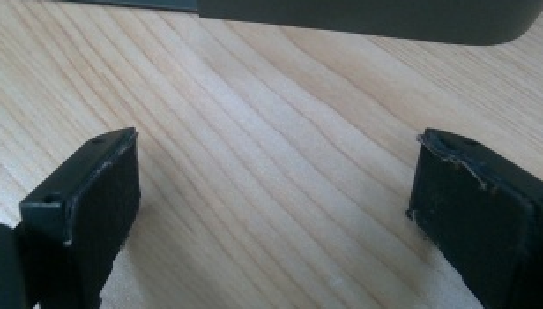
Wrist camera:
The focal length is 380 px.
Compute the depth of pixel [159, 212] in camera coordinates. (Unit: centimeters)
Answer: ~10.3cm
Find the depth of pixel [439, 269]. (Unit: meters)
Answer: ~0.101m
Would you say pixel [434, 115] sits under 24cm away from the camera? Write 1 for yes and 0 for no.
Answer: 1
